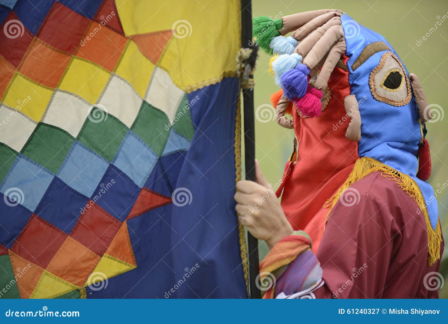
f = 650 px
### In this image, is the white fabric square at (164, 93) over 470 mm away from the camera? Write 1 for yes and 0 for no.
1

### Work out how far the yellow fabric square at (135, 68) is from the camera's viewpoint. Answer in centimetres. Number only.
110.3

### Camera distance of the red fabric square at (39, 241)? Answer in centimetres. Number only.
109.5

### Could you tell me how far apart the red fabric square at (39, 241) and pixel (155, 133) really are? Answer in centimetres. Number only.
26.6

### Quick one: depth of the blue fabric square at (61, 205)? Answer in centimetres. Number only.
109.6

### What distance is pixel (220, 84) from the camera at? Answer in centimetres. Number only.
109.7

